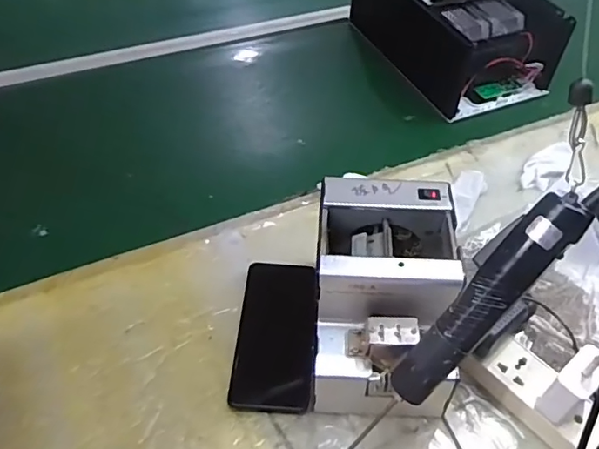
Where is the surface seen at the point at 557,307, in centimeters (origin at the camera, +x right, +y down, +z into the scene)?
(28.8, 9.3, 57.8)

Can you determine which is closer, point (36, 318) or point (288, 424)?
point (288, 424)

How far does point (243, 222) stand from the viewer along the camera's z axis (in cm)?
66.2

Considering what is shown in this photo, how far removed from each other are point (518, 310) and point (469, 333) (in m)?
0.138

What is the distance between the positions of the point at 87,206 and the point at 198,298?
651 mm

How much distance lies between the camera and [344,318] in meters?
0.481

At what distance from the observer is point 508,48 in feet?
2.708

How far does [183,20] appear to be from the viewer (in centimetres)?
144.4

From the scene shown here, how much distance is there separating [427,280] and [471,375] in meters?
0.140

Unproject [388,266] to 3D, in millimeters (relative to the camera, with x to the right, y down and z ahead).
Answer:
(75, 36, 446)

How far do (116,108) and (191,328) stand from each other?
2.181ft

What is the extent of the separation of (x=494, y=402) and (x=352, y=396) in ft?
0.460

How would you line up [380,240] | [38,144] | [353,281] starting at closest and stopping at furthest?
[353,281] < [380,240] < [38,144]

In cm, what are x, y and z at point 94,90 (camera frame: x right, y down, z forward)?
(-38.1, -24.9, 102.0)

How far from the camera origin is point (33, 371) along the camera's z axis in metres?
0.516

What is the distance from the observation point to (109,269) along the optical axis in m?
0.611

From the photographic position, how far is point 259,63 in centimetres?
108.4

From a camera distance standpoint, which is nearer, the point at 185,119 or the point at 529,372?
the point at 529,372

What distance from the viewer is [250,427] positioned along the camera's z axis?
0.493 m

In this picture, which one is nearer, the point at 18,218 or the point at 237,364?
the point at 237,364

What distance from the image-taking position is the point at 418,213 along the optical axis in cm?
50.1

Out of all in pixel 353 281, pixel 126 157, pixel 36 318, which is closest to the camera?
pixel 353 281

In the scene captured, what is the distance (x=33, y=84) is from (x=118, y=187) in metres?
0.298
